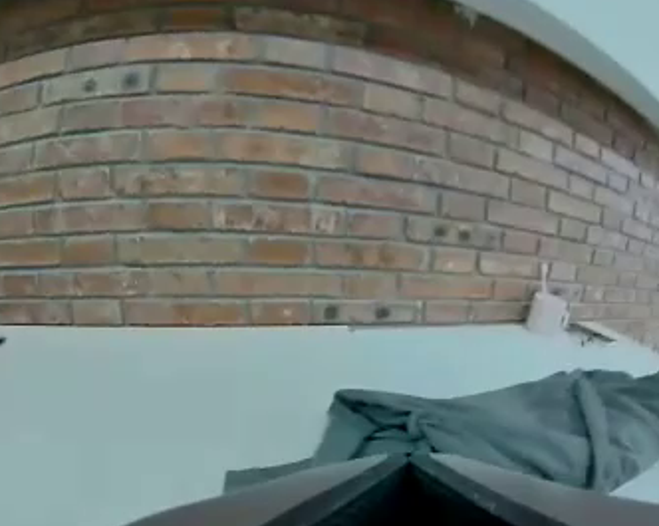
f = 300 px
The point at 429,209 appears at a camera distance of 58.5 cm.
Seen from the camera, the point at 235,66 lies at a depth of 49.7 cm.
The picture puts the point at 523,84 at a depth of 54.9 cm.
